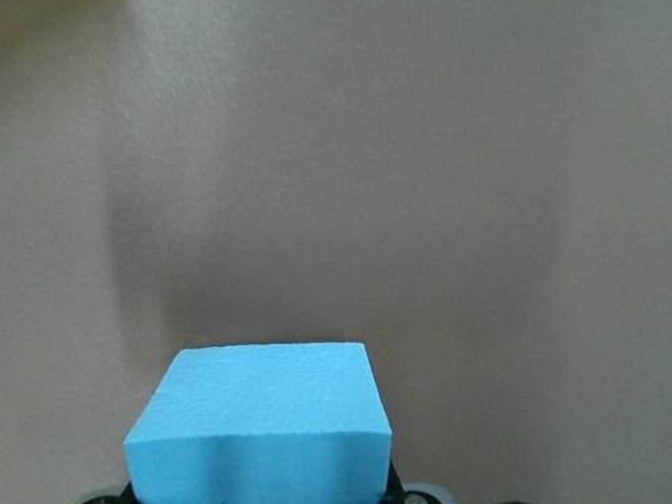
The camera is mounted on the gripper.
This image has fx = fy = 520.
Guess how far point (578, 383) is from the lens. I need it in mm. 188 millimeters
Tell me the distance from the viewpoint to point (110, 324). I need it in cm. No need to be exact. 17 centimeters
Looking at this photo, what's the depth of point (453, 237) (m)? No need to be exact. 0.18 meters
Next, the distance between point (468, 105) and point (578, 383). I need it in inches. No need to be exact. 4 inches
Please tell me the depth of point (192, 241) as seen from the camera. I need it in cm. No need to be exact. 17 centimeters
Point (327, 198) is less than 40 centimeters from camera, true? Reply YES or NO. YES
